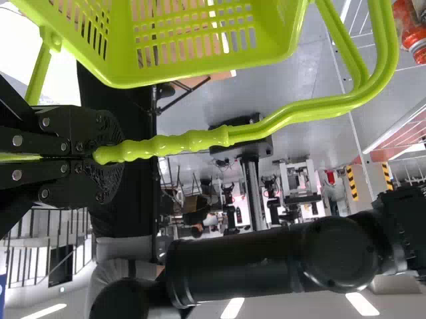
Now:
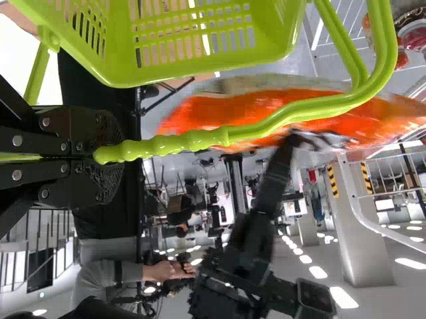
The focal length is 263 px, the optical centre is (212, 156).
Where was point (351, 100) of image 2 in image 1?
moved
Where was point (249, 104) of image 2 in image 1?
moved
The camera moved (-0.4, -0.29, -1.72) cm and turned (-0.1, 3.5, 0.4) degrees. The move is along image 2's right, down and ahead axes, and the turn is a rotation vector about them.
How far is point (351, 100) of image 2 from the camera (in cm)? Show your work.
Match in image 1: it moved, so can't triangulate
Estimated depth ~ 15.4 cm
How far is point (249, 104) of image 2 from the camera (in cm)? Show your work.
Match in image 1: it moved, so can't triangulate
Estimated depth ~ 22.4 cm
